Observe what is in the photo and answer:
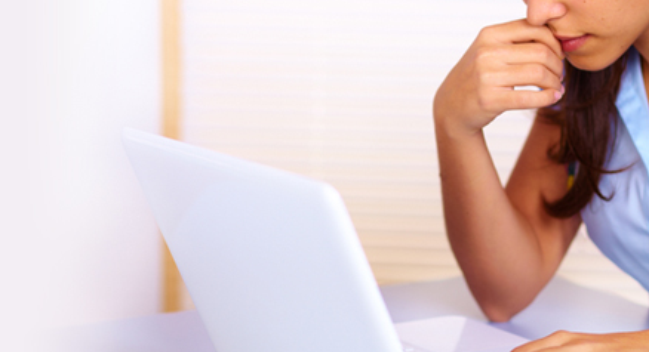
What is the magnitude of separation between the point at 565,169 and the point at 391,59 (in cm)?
135

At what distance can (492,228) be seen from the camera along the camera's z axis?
1.28 metres

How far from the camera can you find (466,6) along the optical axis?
2.63 meters

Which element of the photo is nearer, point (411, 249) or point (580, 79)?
point (580, 79)

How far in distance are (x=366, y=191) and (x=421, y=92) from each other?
1.13 ft

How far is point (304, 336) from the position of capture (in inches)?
29.7

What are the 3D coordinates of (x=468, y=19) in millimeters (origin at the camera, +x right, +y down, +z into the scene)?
(421, -456, 2626)

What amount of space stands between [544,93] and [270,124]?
1657 mm

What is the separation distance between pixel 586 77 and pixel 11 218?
0.98 m

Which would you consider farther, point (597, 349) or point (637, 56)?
point (637, 56)

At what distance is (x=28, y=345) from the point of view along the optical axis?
0.54 m

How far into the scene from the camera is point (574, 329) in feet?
3.85

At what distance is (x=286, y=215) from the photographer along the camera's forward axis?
26.3 inches

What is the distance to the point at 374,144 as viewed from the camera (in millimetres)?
2723

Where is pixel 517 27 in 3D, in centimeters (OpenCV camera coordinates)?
(24, -19, 112)

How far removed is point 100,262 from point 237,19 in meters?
0.95

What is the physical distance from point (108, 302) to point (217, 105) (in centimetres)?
78

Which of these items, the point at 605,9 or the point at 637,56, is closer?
the point at 605,9

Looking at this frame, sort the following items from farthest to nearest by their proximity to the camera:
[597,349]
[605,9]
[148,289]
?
[148,289], [605,9], [597,349]

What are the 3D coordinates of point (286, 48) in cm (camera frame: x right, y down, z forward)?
(-11, -38, 268)

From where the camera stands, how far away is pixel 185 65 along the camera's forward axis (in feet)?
8.80

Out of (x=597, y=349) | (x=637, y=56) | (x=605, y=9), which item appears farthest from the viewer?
(x=637, y=56)

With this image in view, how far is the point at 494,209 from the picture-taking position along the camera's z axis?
1.27 meters
